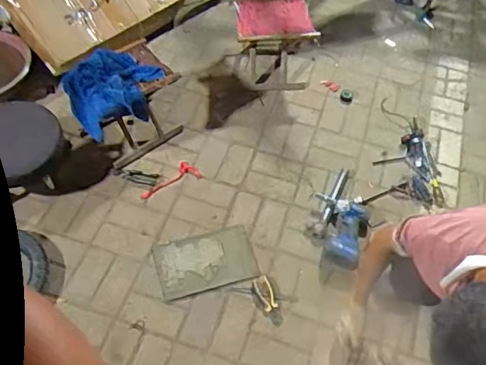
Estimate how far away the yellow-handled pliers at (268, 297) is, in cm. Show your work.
Edges: (261, 275), (278, 326)
Physical size across the view: about 17.2 cm
Apparent size = sqrt((278 - 261)^2 + (326 - 275)^2) = 54 px
Focal length: about 480 px
Depth = focal length * physical size / apparent size = 480 * 17.2 / 54 = 152.9 cm
